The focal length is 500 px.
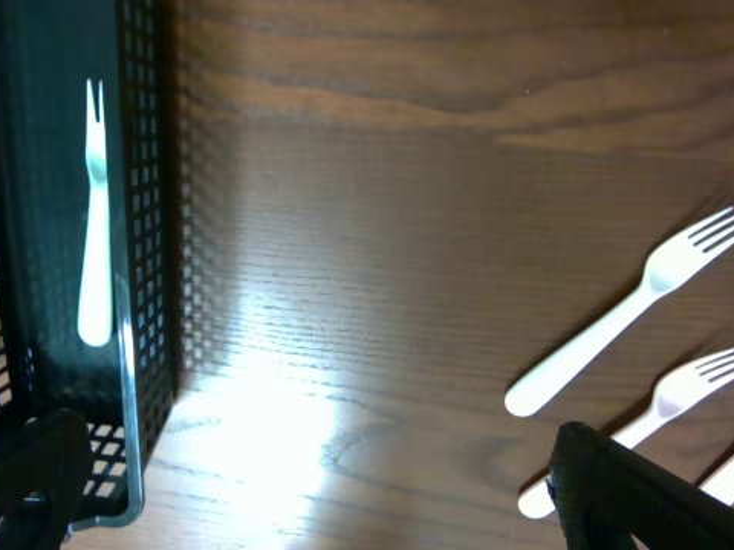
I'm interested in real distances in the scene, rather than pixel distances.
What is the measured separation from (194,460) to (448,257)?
22.0 cm

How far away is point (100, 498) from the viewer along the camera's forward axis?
0.251 m

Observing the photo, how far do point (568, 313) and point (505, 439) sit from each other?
0.297 ft

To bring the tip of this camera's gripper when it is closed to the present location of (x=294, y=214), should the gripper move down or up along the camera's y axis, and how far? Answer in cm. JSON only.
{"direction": "up", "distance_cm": 7.0}

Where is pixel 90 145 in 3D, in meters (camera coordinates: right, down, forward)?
(-0.158, -0.074, 0.268)

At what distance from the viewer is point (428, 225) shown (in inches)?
11.40

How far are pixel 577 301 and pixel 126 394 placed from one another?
25.2 centimetres

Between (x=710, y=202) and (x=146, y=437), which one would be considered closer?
(x=146, y=437)

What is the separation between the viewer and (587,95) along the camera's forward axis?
0.271 meters

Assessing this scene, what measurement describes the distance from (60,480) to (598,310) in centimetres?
29.1

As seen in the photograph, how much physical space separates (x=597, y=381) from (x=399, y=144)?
187 mm

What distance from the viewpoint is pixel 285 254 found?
29.4cm

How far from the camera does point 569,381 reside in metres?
0.316

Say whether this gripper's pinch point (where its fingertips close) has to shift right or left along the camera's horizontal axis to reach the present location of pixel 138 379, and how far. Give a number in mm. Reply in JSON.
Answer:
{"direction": "left", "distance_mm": 103}

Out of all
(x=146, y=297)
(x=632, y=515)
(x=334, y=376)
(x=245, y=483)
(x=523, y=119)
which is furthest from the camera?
(x=245, y=483)

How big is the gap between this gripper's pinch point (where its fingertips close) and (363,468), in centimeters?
25.8

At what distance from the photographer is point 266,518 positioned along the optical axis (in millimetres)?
347

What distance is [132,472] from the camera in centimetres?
23.9

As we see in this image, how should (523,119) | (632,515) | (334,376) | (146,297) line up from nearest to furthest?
(632,515) < (146,297) < (523,119) < (334,376)

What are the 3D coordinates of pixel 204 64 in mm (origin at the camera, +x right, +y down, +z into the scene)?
(-90, -116, 264)

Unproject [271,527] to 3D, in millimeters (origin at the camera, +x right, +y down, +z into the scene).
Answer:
(-69, 181, 349)

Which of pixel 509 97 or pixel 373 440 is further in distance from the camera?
pixel 373 440

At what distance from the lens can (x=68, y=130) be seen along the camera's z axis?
0.878 ft

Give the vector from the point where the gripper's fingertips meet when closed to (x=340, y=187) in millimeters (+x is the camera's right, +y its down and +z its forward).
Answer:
(-6, -84, 189)

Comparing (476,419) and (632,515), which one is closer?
(632,515)

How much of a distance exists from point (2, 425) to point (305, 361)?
195mm

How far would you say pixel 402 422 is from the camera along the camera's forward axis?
325 mm
